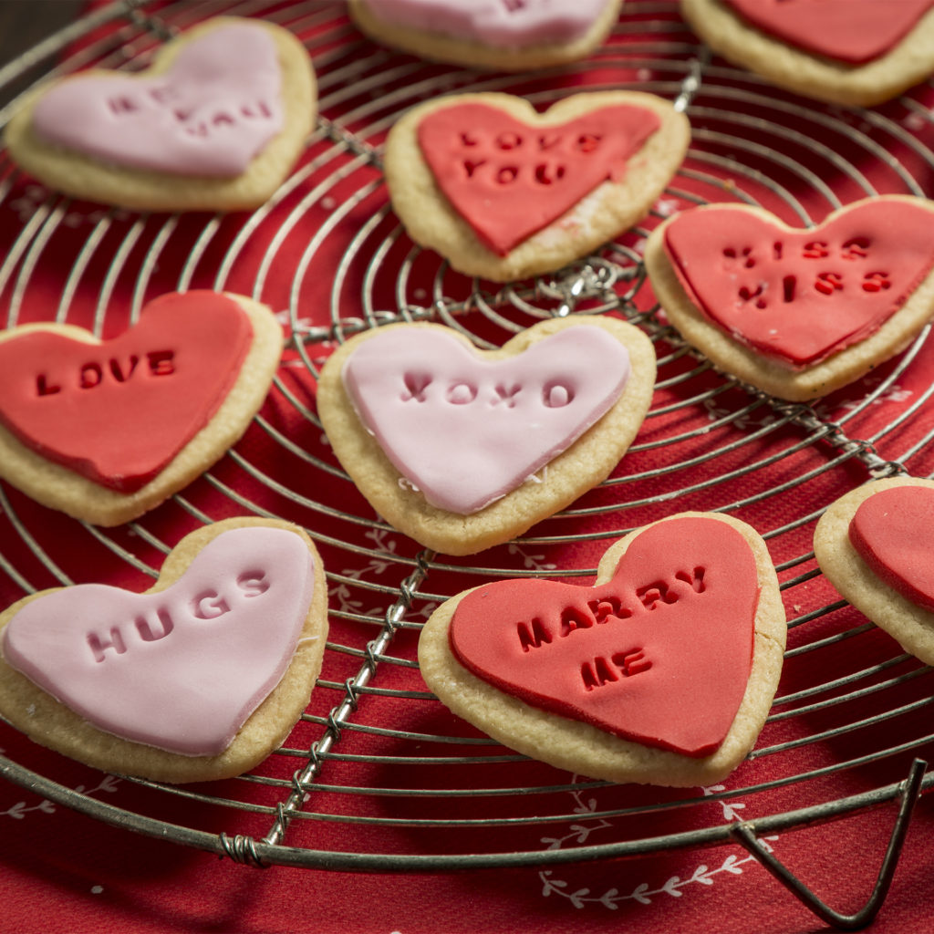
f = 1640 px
> At what distance from the camera does the pink iced cookie near 482,422 appear? Roughly is fine.
Looks like 34 cm.
> Compare the depth of the surface at 102,526 and the wire foot; which is closer to the camera?
Going with the wire foot.
> What is the direct line distance between the wire foot near 884,871 and the heart-shaped cookie near 623,656? Roughly is fine.
Approximately 6 cm.
> Compared with the baked biscuit base near 600,742, is the surface at 98,451 closer to the camera? Answer yes or no.
no
> How far away does the heart-shaped cookie near 623,656 sit from the point where this was shot? Roughly is fine.
Depth: 31 cm.
